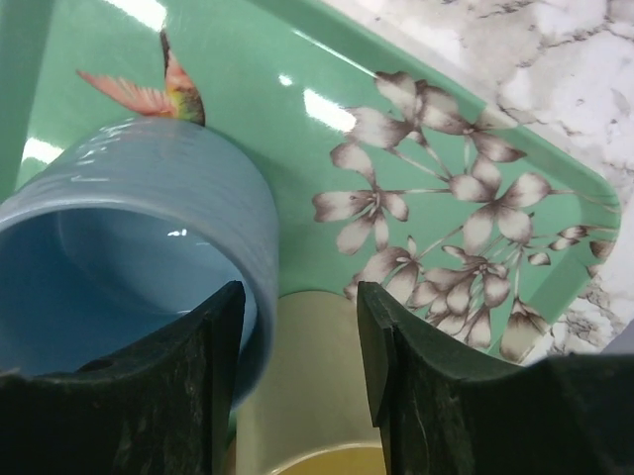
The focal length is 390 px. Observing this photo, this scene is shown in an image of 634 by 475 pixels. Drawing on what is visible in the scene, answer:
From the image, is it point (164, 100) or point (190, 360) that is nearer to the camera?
point (190, 360)

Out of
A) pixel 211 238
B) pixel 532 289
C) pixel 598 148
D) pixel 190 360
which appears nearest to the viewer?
pixel 190 360

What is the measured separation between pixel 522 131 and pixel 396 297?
110 mm

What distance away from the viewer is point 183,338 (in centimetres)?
8.9

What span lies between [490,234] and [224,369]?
0.173m

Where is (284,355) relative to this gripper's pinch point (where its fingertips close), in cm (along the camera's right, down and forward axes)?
(-0.9, 3.5, 3.0)

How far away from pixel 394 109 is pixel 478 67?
46 millimetres

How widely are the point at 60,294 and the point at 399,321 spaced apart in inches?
5.63

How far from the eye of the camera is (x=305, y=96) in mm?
172

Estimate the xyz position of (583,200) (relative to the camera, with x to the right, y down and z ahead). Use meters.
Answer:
(0.151, -0.022, 0.220)

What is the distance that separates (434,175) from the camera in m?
0.200

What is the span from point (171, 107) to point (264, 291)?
101 millimetres

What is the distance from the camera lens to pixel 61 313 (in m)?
0.159

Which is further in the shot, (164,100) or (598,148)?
(598,148)

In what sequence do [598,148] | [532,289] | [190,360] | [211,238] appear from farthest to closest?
[532,289], [598,148], [211,238], [190,360]

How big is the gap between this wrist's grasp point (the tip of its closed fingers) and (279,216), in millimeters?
57

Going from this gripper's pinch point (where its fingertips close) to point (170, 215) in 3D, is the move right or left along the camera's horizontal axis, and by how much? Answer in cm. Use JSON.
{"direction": "left", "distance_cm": 3.1}

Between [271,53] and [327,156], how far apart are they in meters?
0.051

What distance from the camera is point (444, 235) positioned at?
21.7cm

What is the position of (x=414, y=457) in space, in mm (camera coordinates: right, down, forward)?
(19, 43, 75)

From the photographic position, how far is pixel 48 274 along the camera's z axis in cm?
15.7

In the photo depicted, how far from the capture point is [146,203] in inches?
3.83

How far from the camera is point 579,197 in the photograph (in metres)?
0.220

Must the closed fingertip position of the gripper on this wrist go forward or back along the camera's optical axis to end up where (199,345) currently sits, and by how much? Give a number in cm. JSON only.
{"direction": "back", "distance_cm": 6.0}

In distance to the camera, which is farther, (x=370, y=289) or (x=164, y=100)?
(x=164, y=100)

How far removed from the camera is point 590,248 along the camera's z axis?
229mm

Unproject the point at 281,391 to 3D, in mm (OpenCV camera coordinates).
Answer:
(-15, 63, 162)
